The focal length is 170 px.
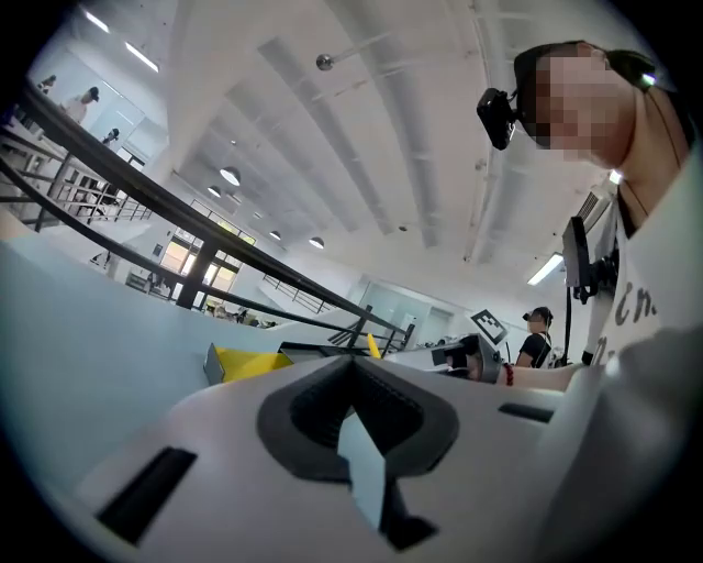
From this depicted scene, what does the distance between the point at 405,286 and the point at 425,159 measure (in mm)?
3310

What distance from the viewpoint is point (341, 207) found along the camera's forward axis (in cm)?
494.8

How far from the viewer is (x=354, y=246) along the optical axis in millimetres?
5718

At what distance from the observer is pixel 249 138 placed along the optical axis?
2976 mm

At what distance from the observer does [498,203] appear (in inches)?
85.69

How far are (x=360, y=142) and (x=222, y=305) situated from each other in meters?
7.432

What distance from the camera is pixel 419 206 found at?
10.710 feet

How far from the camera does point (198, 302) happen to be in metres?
5.421

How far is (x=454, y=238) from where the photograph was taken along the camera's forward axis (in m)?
3.684

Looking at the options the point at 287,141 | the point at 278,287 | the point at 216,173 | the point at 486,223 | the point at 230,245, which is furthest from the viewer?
the point at 278,287

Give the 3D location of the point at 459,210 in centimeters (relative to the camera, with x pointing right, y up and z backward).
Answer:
(218.9, 136.6, -285.9)

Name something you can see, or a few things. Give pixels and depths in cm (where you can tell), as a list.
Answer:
- lid [247,362]: 26.0 cm
- knife [374,346]

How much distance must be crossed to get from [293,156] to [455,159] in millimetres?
3565

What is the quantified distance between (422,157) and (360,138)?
3.909 ft

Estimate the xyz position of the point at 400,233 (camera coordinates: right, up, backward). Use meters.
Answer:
(1.507, 1.366, -4.861)

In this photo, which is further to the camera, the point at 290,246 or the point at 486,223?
the point at 290,246

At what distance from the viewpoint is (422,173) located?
2.594m
